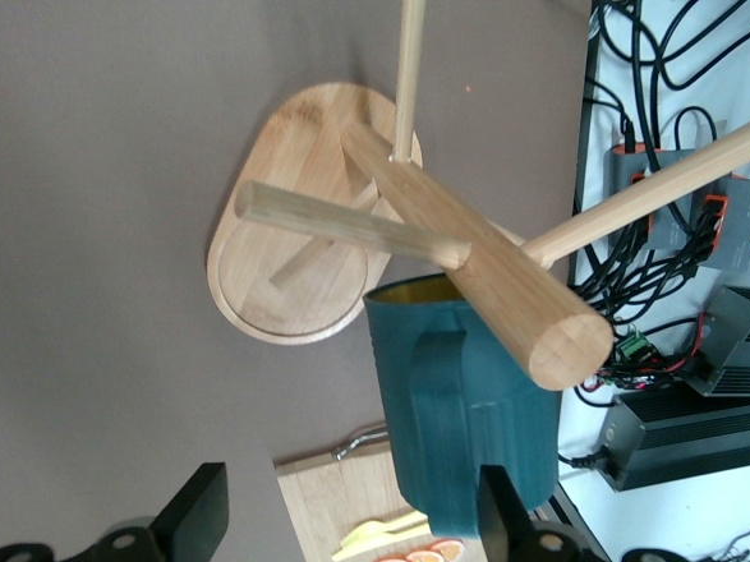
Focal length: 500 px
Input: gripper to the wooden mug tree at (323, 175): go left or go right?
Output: That's left.
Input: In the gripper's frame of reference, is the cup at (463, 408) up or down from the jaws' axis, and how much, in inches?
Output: The gripper should go 1.1 inches up.
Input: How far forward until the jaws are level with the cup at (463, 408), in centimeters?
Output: Looks like 1.3 centimeters.
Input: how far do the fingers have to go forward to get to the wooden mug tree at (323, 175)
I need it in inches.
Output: About 8.6 inches, forward only.
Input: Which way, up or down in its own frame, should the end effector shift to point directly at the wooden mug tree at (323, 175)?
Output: It's up.
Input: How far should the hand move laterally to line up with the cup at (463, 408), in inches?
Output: Probably 1.5 inches right.
